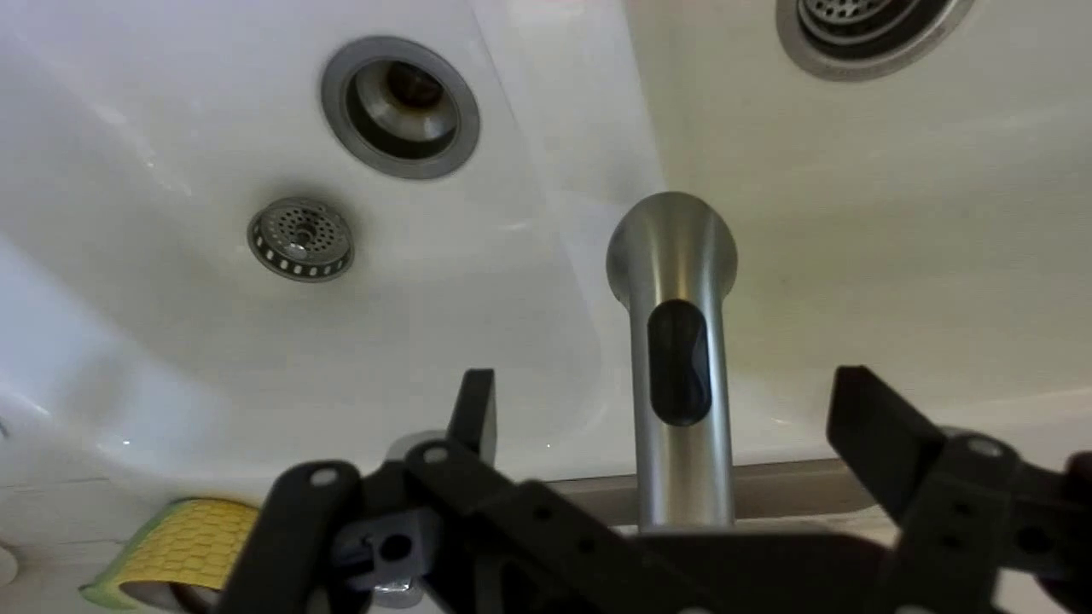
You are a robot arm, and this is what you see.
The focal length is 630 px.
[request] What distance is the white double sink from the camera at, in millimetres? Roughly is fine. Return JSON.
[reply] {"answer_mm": 542}
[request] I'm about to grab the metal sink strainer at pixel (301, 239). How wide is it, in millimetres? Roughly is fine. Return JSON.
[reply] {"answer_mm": 83}
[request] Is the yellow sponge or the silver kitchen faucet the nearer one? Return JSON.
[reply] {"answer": "silver kitchen faucet"}
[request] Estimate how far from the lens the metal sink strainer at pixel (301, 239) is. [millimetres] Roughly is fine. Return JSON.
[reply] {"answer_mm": 522}
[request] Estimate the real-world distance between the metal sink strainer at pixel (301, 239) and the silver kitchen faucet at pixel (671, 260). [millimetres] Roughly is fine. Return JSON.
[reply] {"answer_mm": 389}
